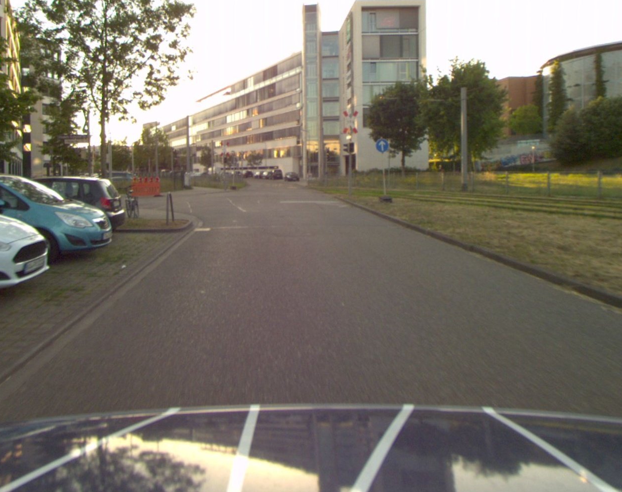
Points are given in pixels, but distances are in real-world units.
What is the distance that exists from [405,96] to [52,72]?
42052 millimetres

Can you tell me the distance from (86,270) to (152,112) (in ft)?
28.2

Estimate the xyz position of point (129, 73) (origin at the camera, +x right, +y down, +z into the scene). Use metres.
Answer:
(-4.93, -4.62, 11.24)

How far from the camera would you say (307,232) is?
12.4 meters

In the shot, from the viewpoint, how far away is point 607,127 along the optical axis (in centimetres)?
6859

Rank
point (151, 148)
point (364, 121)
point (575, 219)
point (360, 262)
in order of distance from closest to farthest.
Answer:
point (360, 262)
point (575, 219)
point (151, 148)
point (364, 121)

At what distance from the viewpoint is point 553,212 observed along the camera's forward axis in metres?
15.7

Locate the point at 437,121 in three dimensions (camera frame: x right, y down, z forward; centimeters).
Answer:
(945, -953, 3494)

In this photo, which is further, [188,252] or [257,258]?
[188,252]

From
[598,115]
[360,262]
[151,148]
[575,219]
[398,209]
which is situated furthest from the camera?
[598,115]

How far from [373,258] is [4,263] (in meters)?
6.16

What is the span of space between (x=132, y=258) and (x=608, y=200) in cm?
1990

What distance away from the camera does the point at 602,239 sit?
9956 mm

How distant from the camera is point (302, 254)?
9.25 meters

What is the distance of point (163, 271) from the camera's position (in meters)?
7.82

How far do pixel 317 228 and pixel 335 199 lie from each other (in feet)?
37.8

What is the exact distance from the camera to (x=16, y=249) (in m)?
5.25

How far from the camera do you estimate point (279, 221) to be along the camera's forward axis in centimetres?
1491

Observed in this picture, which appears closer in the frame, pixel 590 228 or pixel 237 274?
pixel 237 274

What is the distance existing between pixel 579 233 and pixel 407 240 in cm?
367

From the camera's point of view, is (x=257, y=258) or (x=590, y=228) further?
(x=590, y=228)

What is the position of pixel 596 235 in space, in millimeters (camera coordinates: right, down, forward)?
(5957, -308, 10535)

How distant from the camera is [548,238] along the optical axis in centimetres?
1059
